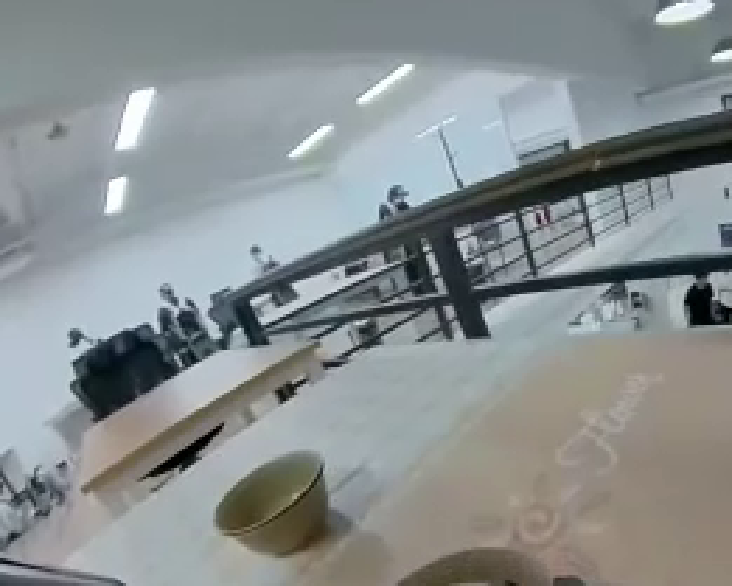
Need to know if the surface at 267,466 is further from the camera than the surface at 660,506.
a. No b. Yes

b

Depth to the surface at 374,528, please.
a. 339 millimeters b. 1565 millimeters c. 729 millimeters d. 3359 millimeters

a

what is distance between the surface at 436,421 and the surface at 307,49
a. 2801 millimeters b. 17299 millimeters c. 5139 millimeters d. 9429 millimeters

a

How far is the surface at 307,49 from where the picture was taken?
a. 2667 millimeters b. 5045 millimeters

a

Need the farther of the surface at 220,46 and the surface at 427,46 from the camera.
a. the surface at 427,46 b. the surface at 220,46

a

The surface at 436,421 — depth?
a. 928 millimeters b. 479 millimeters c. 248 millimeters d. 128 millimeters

b

